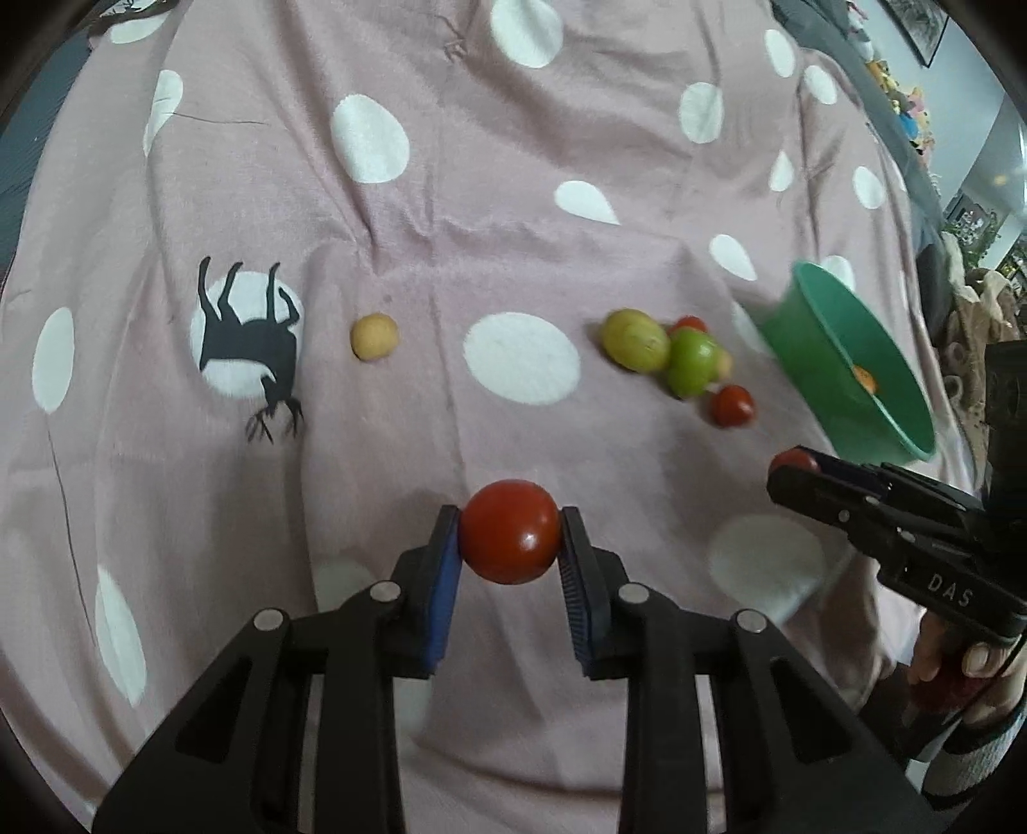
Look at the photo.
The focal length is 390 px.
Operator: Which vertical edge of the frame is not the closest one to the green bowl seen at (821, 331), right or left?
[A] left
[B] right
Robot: A
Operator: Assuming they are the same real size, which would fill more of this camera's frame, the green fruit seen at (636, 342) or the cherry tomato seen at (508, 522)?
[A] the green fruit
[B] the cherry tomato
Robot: B
